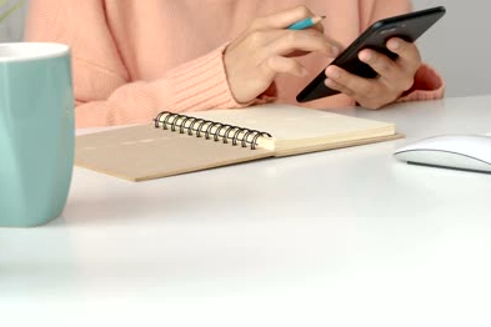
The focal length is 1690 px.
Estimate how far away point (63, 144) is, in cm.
108.6
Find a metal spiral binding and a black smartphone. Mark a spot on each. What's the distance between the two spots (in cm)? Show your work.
Metal spiral binding: pixel (209, 129), depth: about 130.9 cm
Black smartphone: pixel (376, 44), depth: about 144.4 cm
Offset across the image: about 16.2 cm
Depth offset = 144.4 - 130.9 = 13.5 cm
Total distance = sqrt(offset across the image^2 + depth offset^2) = sqrt(16.2^2 + 13.5^2) = 21.1 cm
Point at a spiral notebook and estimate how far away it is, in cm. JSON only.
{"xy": [220, 140], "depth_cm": 130.7}
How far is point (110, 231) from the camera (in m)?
1.08
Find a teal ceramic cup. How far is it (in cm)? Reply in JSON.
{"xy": [15, 134], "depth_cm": 105.7}
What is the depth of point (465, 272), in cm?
100.2
